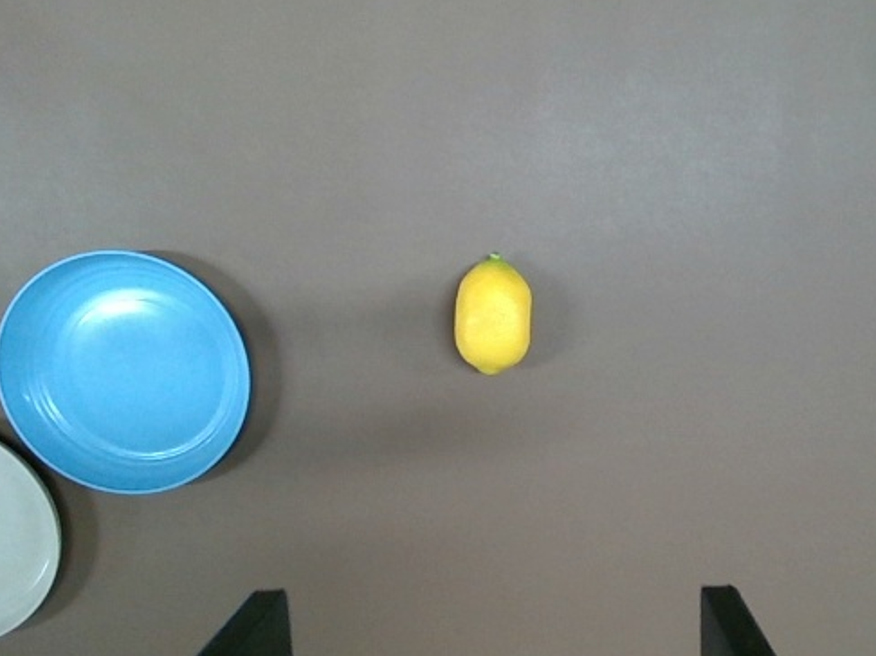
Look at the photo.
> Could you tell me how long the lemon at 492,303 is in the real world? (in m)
0.090
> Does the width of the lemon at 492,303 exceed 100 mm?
No
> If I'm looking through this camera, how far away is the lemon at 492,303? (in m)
0.502
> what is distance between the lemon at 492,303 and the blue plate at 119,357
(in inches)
12.4
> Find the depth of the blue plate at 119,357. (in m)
0.560
